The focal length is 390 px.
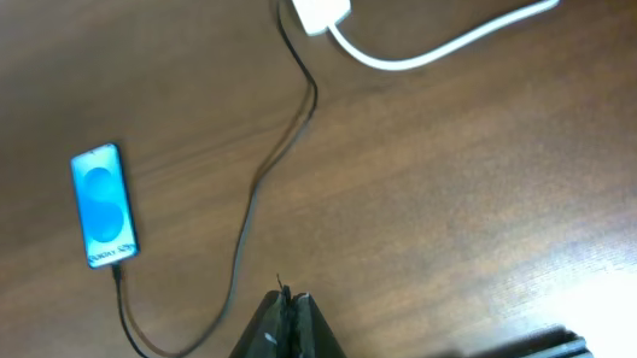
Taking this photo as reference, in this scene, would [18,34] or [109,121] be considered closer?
[109,121]

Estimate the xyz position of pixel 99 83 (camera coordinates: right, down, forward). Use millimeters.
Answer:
(-319, -139, 545)

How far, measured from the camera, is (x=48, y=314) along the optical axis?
0.503 meters

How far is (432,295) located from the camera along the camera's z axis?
1.454 feet

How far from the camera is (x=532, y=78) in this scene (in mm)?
462

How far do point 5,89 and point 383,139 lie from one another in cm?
57.7

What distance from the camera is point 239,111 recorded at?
0.506 m

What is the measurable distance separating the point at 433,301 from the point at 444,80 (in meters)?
0.257

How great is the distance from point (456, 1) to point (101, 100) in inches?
19.54

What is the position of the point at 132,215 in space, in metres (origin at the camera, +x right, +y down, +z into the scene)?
(-0.247, 0.048, 0.505)

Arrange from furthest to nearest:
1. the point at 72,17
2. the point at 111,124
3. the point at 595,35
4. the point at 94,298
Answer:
1. the point at 72,17
2. the point at 111,124
3. the point at 94,298
4. the point at 595,35

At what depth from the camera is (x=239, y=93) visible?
1.674 feet

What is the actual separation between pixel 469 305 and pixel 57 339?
20.30 inches

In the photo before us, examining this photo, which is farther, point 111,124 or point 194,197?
point 111,124

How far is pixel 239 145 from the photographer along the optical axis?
1.638ft

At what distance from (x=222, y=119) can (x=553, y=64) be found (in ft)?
1.317

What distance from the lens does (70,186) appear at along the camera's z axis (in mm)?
526

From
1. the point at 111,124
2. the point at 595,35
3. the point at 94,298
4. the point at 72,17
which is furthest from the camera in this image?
the point at 72,17

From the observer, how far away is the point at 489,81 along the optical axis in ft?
1.536

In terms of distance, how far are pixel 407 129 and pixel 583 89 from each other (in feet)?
0.644

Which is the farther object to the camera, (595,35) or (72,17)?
(72,17)

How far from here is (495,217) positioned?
446 millimetres

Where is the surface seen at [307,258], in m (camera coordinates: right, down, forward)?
(-0.014, 0.094, 0.467)
